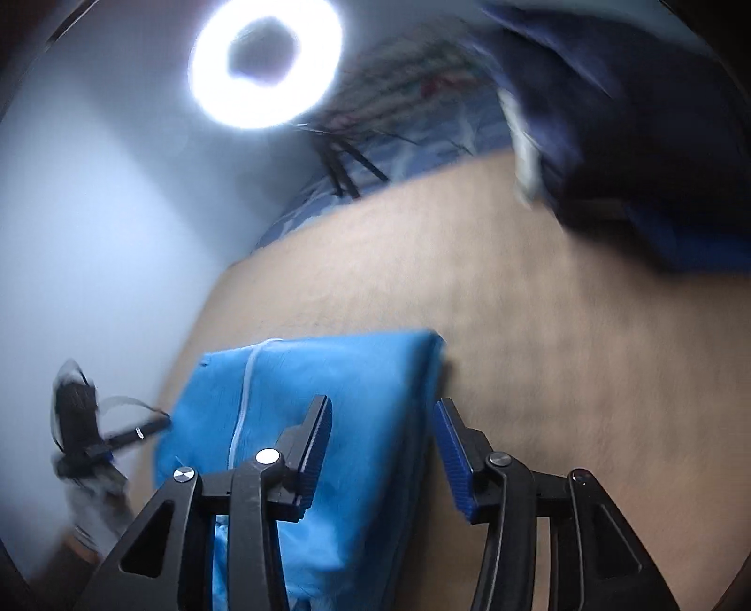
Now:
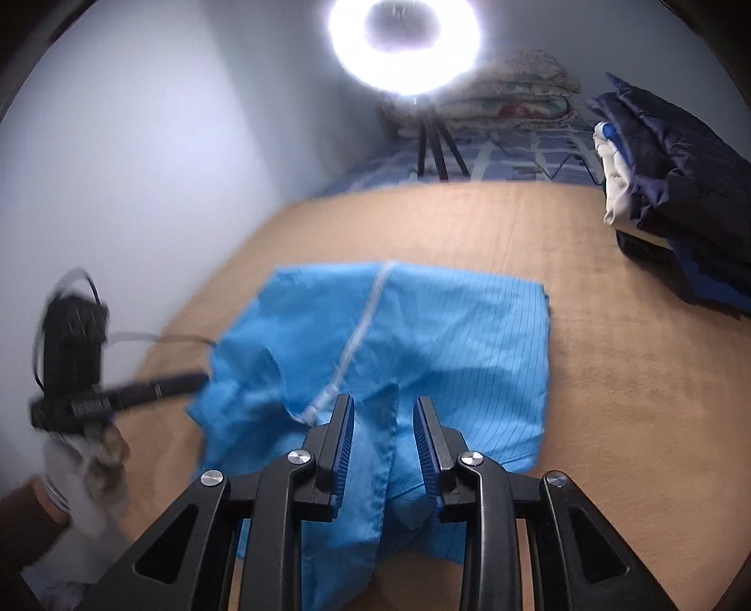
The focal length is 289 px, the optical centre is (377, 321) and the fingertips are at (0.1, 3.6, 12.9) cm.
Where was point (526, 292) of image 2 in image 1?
[395, 351]
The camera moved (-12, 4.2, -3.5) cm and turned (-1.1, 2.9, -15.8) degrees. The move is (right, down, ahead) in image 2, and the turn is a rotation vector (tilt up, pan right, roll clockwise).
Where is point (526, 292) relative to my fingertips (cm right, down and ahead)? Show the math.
In image 1: (395, 351)
Lens distortion: too large to triangulate
Estimated depth ≈ 20.9 cm
Right of the camera ≈ 11.9 cm
Down from the camera ≈ -2.4 cm
Offset = (right, down, depth) - fingertips = (11.9, -2.4, 20.9) - (0.1, 3.6, 12.9) = (11.8, -6.0, 8.0) cm
Between the fingers? no
